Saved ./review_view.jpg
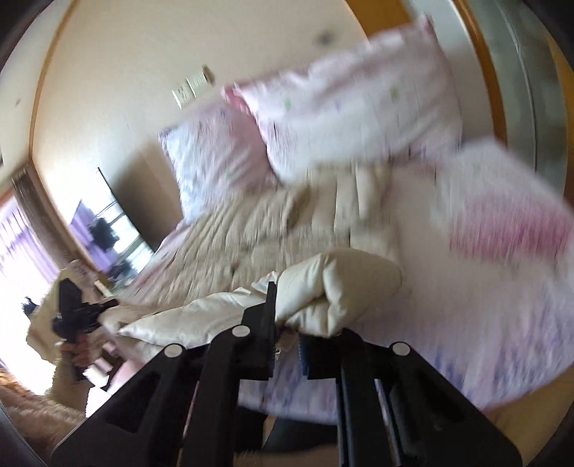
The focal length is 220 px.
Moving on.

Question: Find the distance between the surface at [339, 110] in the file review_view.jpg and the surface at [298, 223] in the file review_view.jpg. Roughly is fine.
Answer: Looks like 280 mm.

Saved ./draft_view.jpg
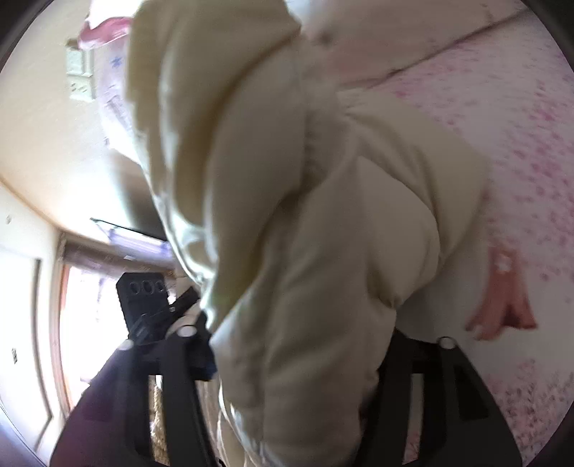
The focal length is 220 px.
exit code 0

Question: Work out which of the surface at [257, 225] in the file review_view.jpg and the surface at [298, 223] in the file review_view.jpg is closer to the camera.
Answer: The surface at [298, 223] in the file review_view.jpg, it seems.

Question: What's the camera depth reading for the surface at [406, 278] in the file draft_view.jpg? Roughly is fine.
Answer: It's 71 mm away.

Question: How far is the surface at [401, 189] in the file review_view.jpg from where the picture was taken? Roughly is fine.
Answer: 381 mm from the camera.

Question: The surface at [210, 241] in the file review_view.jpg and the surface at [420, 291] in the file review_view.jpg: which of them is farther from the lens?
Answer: The surface at [210, 241] in the file review_view.jpg is the more distant one.

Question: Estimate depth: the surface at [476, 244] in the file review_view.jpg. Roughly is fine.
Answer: It's 203 mm away.

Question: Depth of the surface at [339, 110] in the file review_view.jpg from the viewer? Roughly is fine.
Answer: Somewhere near 431 mm.

